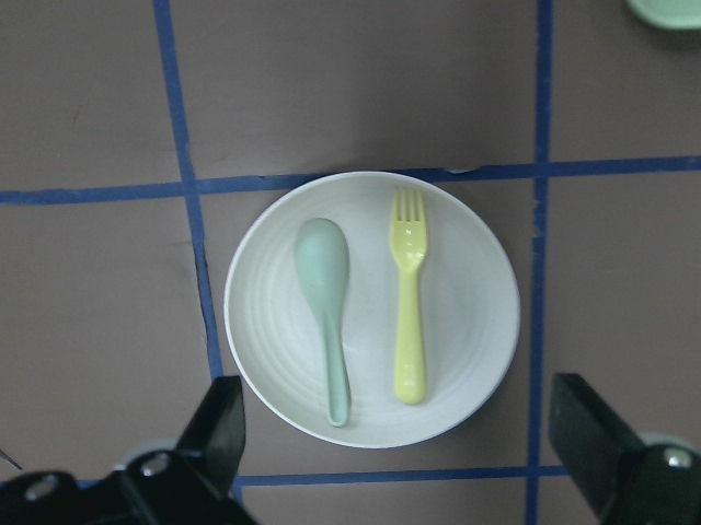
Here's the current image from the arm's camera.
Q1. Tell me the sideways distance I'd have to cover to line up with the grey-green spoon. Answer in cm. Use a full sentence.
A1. The left-right offset of the grey-green spoon with respect to the end effector is 4.2 centimeters left.

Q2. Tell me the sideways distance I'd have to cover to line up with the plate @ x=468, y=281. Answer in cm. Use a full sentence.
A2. The left-right offset of the plate with respect to the end effector is 6.2 centimeters right.

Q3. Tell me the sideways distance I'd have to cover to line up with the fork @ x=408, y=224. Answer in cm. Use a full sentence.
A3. The left-right offset of the fork @ x=408, y=224 with respect to the end effector is 1.7 centimeters right.

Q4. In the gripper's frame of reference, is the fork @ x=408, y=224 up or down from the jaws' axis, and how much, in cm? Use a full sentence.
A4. Relative to where the jaws point in the wrist view, the fork @ x=408, y=224 is 2.3 centimeters up.

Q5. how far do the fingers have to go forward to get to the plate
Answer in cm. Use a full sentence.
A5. Depth-wise, along the approach, the plate lies in front of the fingers by 21.0 centimeters.

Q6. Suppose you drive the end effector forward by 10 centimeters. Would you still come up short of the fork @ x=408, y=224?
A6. Yes

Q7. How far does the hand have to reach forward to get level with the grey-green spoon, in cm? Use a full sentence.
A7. The forward offset of the grey-green spoon from the gripper's fingertips along the gripper's pointing direction is 19.5 centimeters.

